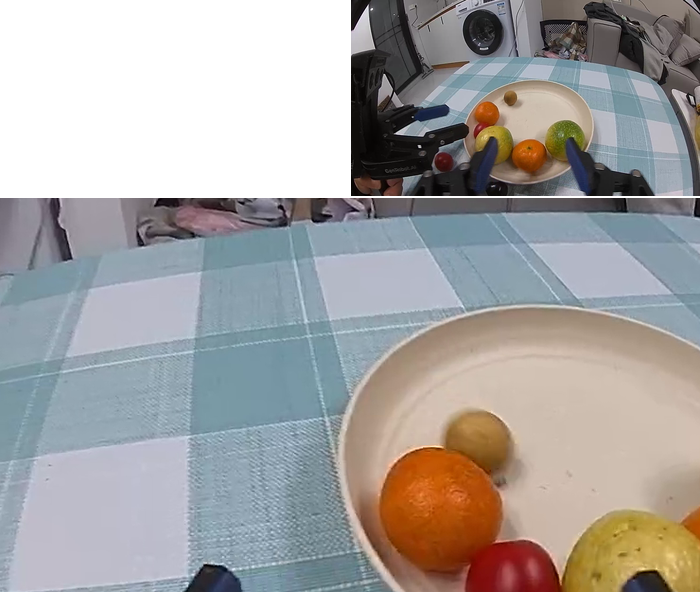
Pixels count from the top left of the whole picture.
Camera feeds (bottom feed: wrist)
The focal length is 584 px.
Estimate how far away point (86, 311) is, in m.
0.304
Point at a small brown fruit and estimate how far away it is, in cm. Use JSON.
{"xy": [479, 437], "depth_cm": 21.3}
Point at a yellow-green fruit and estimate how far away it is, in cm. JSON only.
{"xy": [613, 553], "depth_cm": 15.0}
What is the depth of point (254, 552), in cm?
19.6
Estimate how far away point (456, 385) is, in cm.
25.7
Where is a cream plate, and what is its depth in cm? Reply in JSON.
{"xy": [596, 364], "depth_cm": 27.7}
